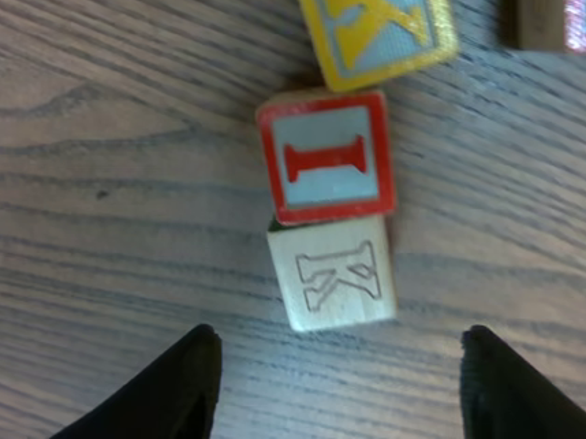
Before I pick it up, is the red-and-white block at x=323, y=129 wider than 1 cm? Return a boolean.
Answer: True
What's the actual width across the pale wooden letter cube?
Answer: Edge to edge, the pale wooden letter cube spans 2.9 cm.
